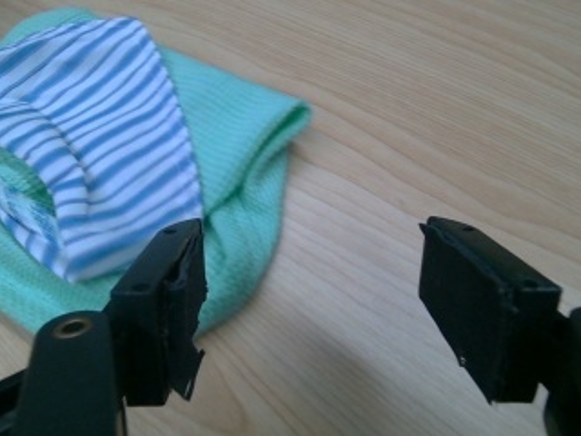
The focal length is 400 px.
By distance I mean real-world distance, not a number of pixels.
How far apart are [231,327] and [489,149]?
13.8 centimetres

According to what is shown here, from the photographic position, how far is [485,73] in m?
0.208

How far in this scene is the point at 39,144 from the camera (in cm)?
14.3

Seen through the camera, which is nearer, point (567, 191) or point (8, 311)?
point (8, 311)

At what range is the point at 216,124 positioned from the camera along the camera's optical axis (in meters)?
0.163

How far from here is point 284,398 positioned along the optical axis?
0.127m

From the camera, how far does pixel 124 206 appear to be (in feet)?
0.472

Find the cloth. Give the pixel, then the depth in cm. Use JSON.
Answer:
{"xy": [86, 171], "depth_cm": 14.8}

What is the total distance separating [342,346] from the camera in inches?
5.34

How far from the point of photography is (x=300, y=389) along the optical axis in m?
0.128

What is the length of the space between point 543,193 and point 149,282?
0.168 meters

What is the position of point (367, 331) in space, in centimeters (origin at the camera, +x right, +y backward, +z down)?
(2.7, -13.8, 4.0)

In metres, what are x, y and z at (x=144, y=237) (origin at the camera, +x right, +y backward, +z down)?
(-0.052, -0.140, 0.007)

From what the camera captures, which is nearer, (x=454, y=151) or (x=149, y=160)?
(x=149, y=160)

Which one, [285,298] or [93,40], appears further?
[93,40]

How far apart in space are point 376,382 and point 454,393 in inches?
0.99

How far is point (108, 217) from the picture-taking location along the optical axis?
0.458 ft

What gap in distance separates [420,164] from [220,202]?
0.294 feet
